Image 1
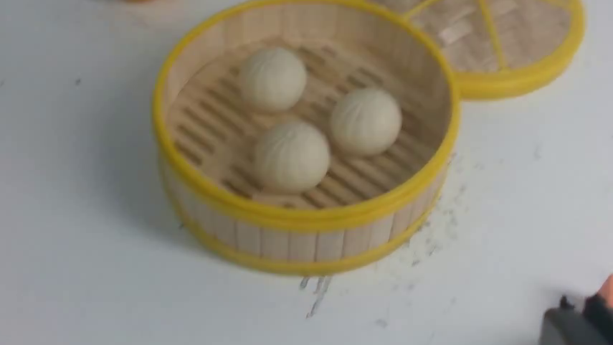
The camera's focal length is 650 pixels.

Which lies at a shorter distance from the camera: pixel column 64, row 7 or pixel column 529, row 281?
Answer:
Pixel column 529, row 281
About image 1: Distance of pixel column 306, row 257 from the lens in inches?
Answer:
About 17.0 inches
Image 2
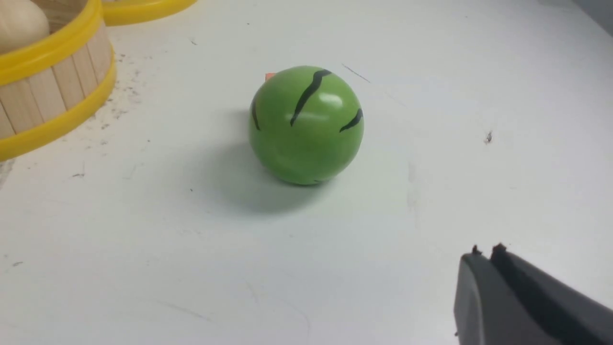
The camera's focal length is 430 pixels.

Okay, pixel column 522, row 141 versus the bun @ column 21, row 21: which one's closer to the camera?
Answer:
The bun @ column 21, row 21
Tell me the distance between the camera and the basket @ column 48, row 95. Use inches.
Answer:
About 11.5 inches
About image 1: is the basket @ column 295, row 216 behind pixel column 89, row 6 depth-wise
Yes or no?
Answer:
No
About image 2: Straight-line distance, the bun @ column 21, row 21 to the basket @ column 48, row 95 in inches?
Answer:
About 2.5 inches
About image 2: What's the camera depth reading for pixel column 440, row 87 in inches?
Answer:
About 16.3 inches
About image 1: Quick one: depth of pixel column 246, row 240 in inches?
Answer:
About 16.8 inches
